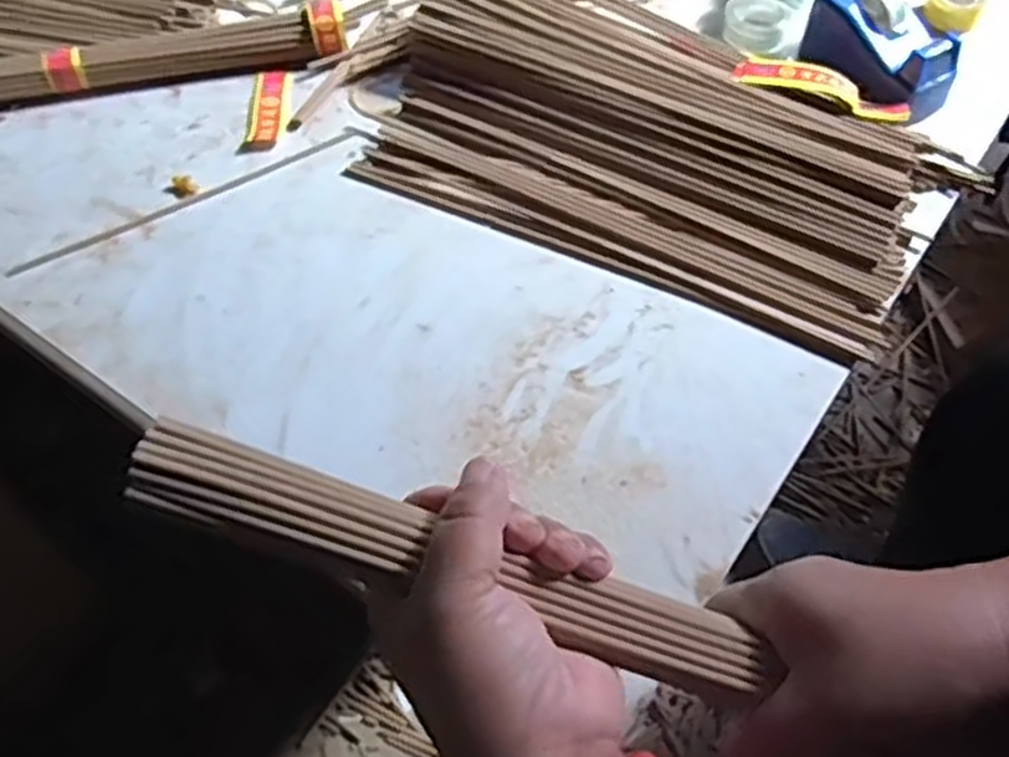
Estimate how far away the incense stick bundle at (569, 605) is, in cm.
30.6
